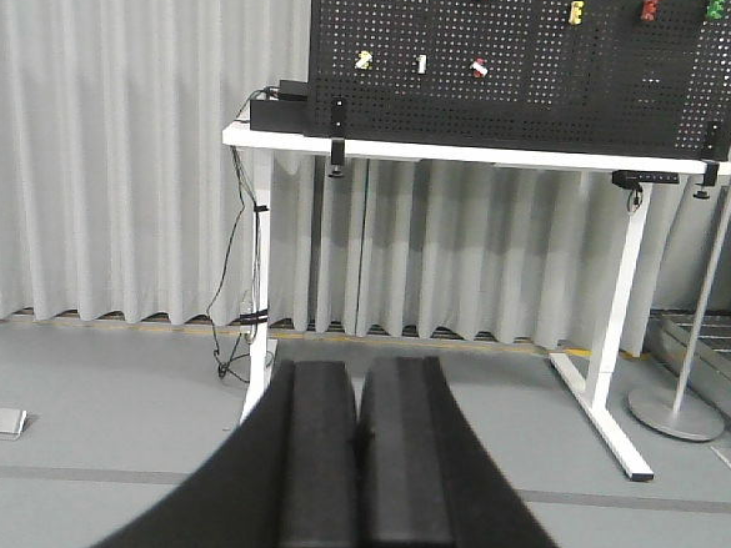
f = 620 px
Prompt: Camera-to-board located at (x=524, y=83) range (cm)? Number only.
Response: 136

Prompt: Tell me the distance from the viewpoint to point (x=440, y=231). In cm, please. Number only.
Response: 219

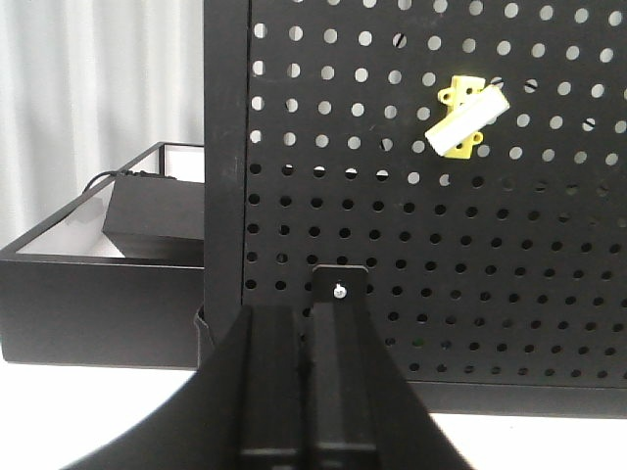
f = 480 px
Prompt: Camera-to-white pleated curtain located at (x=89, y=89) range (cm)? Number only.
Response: 90

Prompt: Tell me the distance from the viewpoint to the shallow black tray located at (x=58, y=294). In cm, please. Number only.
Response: 29

